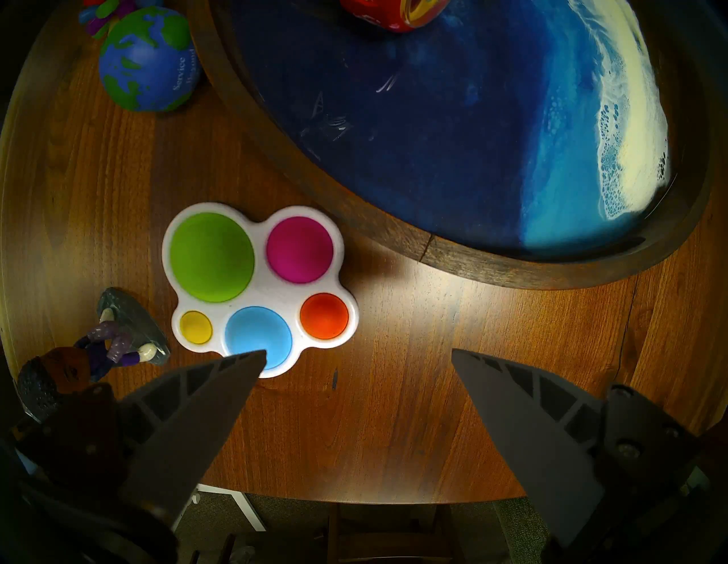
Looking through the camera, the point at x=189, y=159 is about 0.171 meters away.
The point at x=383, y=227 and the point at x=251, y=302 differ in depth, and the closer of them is the point at x=383, y=227.
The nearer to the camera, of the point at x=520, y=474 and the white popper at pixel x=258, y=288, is the point at x=520, y=474.
